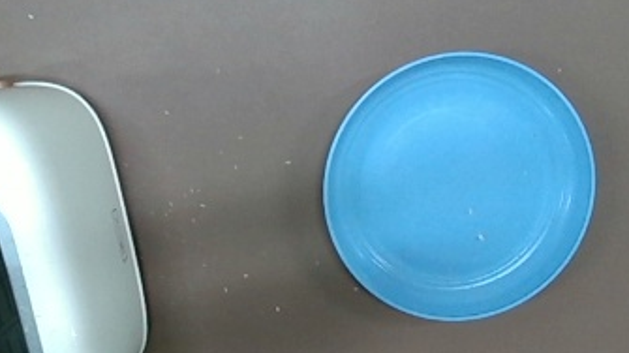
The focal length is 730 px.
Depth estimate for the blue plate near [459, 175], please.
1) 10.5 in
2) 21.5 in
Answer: 2
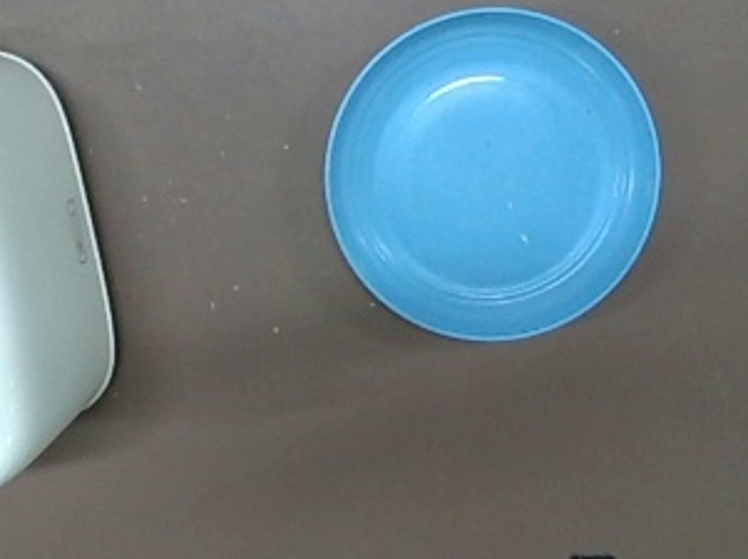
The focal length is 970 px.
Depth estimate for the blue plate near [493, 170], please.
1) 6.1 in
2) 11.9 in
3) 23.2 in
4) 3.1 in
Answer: 3
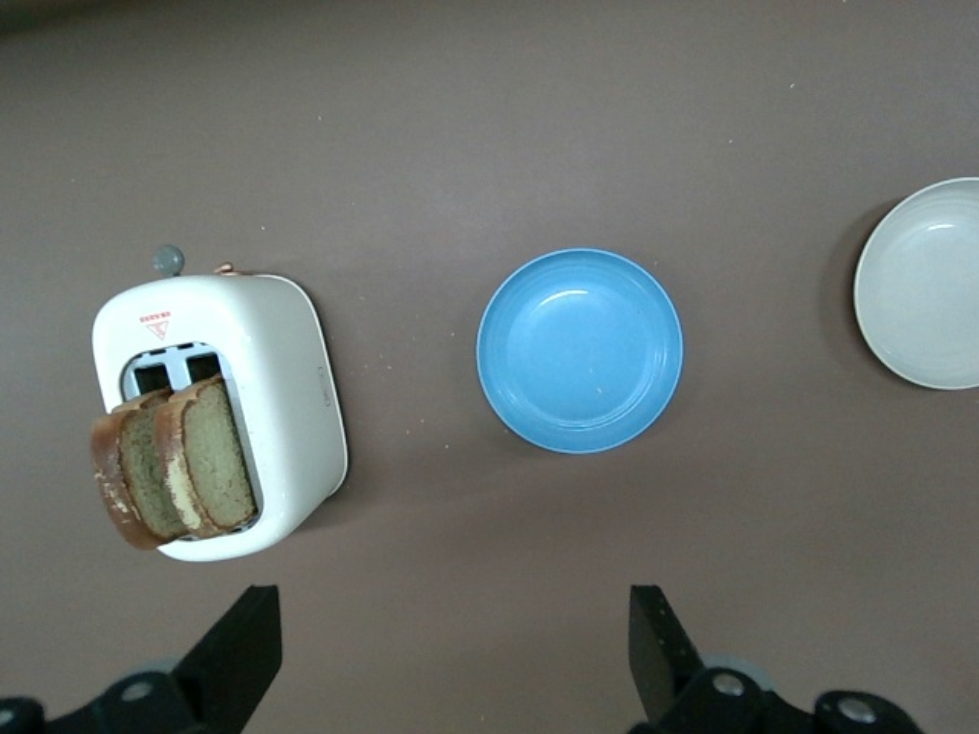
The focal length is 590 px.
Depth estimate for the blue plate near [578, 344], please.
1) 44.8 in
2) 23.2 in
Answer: 2
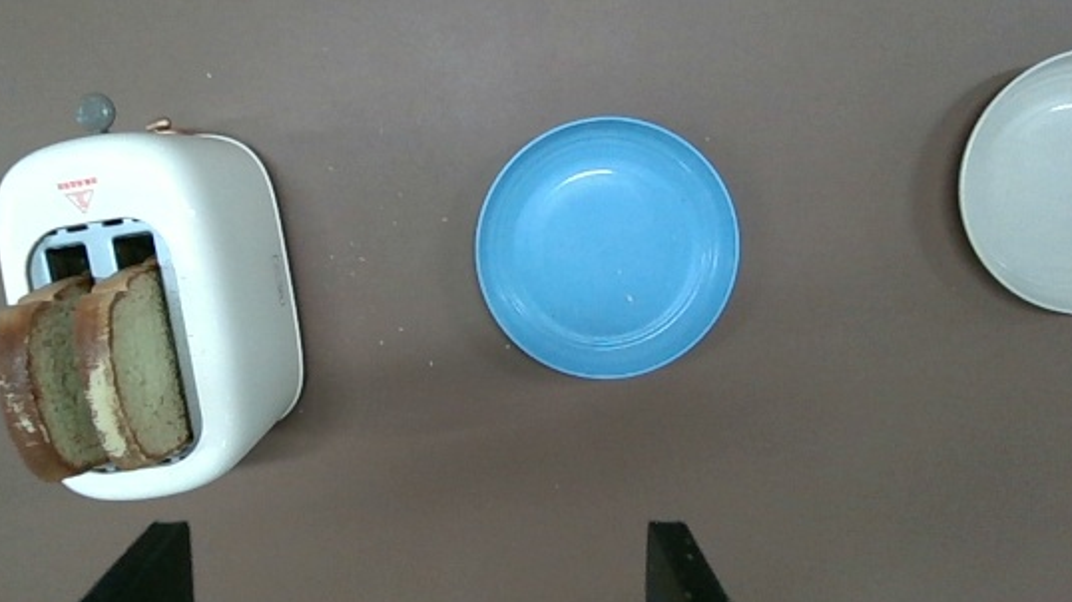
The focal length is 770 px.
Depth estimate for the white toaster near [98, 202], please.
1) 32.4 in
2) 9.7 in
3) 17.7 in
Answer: 3
